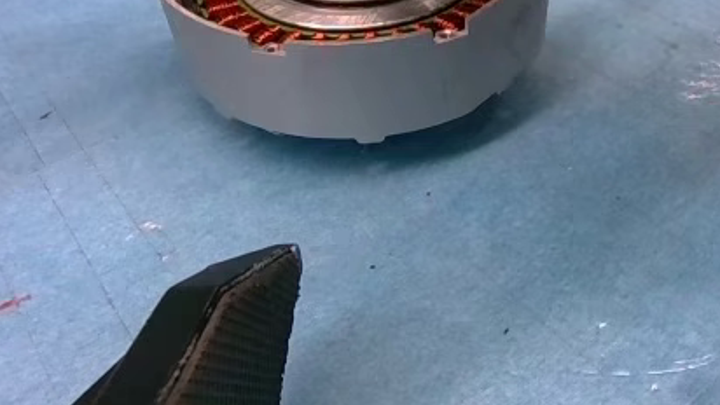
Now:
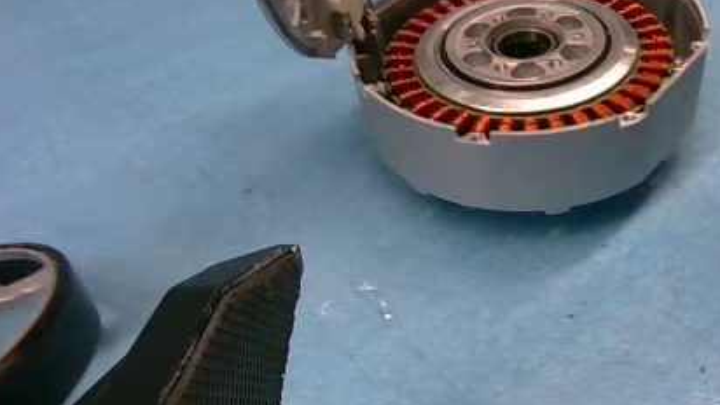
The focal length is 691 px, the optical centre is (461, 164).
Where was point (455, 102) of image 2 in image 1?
[268, 16]
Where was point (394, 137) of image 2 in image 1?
[198, 54]
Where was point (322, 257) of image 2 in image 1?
[110, 191]
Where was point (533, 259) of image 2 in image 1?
[346, 204]
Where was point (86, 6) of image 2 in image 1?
out of view
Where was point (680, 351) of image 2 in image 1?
[485, 310]
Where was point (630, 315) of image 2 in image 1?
[438, 268]
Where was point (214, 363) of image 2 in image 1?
on the gripper
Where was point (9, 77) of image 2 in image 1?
out of view
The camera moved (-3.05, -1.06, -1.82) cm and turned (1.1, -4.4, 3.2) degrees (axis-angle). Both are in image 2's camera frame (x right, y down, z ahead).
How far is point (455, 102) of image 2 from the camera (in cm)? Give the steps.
Same point in image 1: (268, 16)
Lens distortion: small
With the camera's turn undone = (268, 16) rotated by (-1.1, 4.4, -3.2) degrees = (317, 42)
Shift in x = 317 - 455 = -138 px
Pixels from centre = 317 - 461 = -144 px
Depth = (focal length · move right - pixels from centre · move ahead) / shift = (691 · (-3.05) - (-144) · (-1.82)) / (-138) = (-2107.55 - 262.08) / (-138) = -2369.63 / (-138) = 17.2 cm
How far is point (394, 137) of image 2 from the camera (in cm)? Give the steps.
Same point in image 1: (198, 54)
Lens distortion: small
With the camera's turn undone = (198, 54) rotated by (-1.1, 4.4, -3.2) degrees = (253, 83)
Shift in x = 253 - 394 = -141 px
Pixels from centre = 253 - 461 = -208 px
Depth = (focal length · move right - pixels from centre · move ahead) / shift = (691 · (-3.05) - (-208) · (-1.82)) / (-141) = (-2107.55 - 378.56) / (-141) = -2486.11 / (-141) = 17.6 cm
